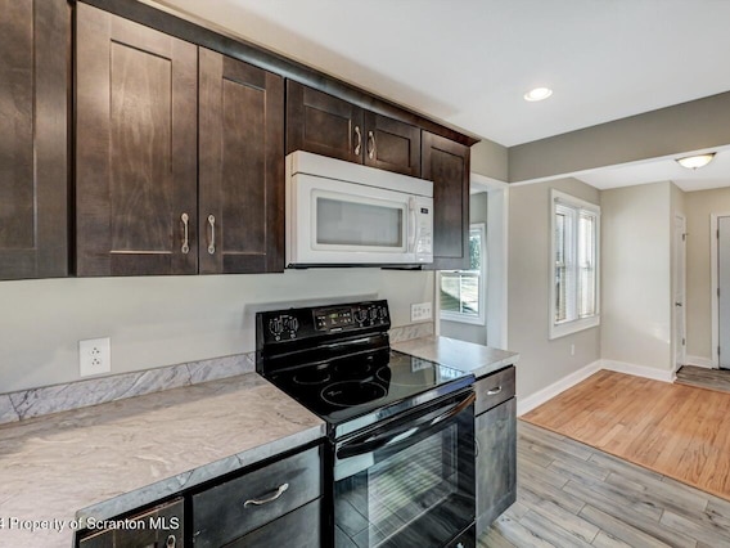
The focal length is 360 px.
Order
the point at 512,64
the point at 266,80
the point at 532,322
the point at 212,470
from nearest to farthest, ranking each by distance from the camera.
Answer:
the point at 212,470 < the point at 266,80 < the point at 512,64 < the point at 532,322

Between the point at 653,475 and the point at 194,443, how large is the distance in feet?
9.87

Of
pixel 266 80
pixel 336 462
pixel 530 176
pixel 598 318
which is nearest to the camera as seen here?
pixel 336 462

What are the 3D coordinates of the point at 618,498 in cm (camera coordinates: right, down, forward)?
(160, 141, 225)

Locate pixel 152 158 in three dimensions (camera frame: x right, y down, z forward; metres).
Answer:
(-0.70, -0.38, 1.19)

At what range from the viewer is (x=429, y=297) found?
254 cm

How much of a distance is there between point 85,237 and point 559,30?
1.93 m

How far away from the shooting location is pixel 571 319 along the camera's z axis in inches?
168

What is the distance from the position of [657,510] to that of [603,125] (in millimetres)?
2507

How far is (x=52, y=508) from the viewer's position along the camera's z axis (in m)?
0.79

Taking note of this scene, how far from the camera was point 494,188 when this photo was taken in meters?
3.16

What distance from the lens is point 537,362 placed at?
3.64m

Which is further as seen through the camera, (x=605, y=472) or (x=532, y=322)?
(x=532, y=322)

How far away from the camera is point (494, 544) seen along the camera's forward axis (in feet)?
6.27

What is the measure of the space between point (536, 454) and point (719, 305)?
412 centimetres

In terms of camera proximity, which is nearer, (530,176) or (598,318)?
(530,176)

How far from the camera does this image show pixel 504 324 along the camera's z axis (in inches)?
126

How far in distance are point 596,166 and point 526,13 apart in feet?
5.33

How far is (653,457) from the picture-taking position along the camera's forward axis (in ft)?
8.81

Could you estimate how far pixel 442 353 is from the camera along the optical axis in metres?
2.03

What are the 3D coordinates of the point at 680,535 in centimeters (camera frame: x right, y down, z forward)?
(172, 142, 194)

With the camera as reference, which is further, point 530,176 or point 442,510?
point 530,176

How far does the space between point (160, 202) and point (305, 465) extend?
976 millimetres
